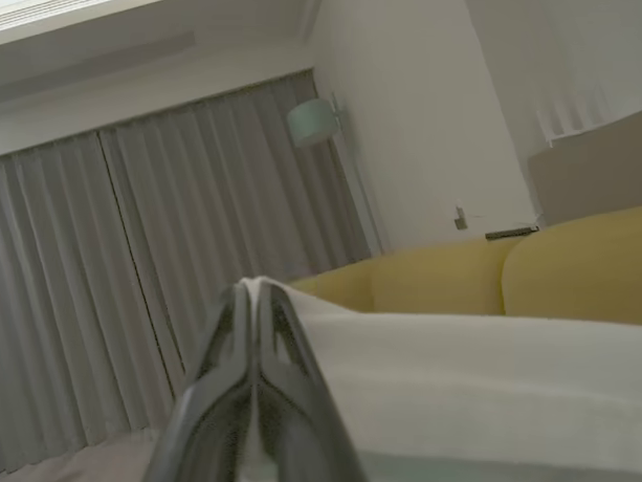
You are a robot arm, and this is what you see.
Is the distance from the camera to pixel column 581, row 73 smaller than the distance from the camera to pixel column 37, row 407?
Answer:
yep
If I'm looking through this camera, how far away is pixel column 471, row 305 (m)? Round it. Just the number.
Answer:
1.6
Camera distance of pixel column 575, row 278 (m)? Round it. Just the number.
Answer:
1.2
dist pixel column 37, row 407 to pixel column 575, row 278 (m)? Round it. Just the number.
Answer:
3.2
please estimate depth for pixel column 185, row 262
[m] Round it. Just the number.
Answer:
3.4
